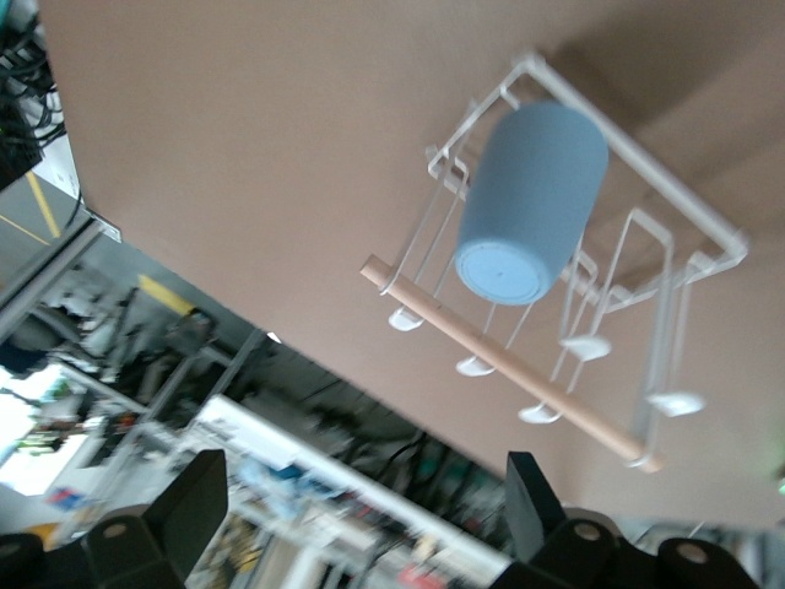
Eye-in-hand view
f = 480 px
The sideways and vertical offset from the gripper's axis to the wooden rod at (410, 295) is 1.8cm right and 5.4cm up.
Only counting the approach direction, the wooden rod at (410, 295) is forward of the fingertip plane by 12.5cm.
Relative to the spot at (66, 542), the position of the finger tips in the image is higher.
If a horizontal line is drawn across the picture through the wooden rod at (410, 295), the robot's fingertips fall below it.
